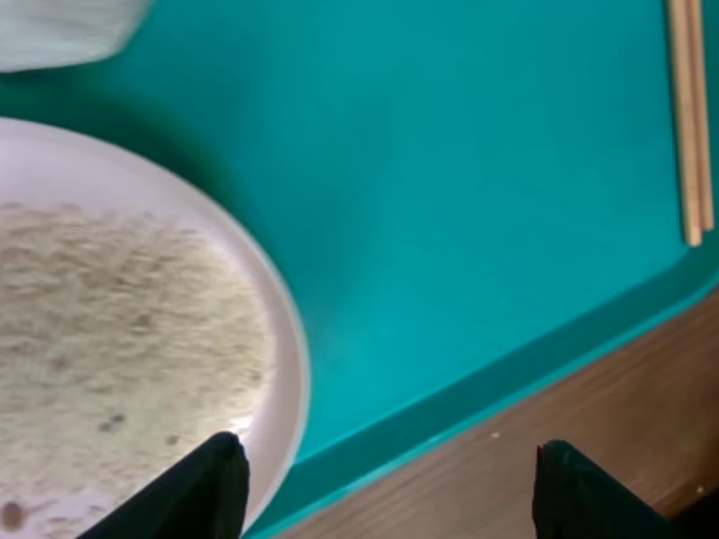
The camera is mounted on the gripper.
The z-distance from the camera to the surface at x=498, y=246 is 9 in.
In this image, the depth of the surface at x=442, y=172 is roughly 9 in.
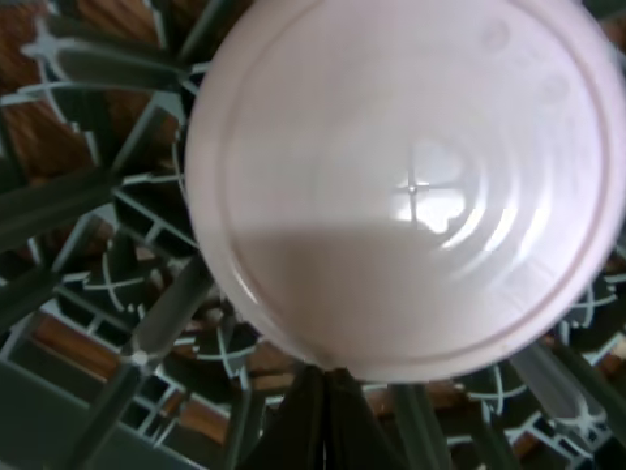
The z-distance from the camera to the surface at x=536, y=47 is 3 in.
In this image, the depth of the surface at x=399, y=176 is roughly 3 in.
